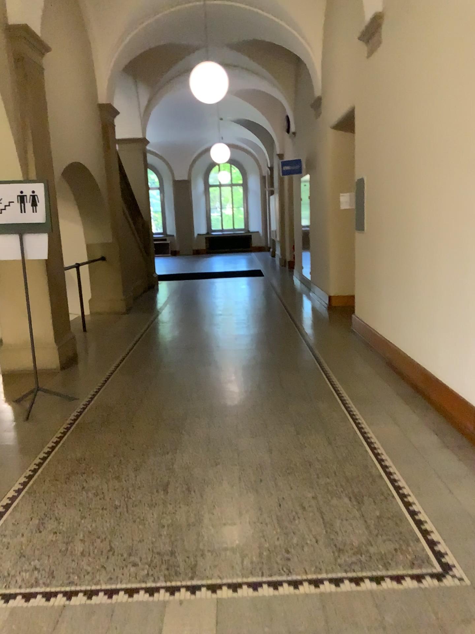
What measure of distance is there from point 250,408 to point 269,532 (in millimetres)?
1643

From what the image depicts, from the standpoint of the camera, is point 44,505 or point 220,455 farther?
point 220,455

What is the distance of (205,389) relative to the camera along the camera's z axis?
14.9 ft

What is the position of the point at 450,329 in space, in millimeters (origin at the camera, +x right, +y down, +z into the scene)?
(1469, 133, 3615)

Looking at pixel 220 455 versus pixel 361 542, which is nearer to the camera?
pixel 361 542

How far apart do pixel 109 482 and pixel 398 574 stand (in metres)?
1.63

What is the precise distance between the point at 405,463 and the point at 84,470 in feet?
6.25

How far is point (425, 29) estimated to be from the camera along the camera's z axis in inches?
151

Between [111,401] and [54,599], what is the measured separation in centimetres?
233

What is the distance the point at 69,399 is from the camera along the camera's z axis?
4.41 metres

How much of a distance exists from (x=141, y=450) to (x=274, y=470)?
2.97 ft

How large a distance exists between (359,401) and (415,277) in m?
1.10

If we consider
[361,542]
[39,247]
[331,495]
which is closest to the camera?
[361,542]

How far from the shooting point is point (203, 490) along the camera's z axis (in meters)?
2.88

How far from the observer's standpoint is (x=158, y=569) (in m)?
2.22

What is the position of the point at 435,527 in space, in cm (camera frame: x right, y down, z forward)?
(92, 101, 244)

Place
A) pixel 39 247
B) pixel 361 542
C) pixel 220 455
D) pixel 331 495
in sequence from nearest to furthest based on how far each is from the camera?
pixel 361 542, pixel 331 495, pixel 220 455, pixel 39 247

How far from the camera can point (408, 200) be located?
14.3 ft

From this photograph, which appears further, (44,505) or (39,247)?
(39,247)

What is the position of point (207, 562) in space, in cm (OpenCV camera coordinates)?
(-12, 108, 226)

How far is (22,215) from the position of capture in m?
4.08

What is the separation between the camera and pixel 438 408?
381cm

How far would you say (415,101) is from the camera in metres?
4.09
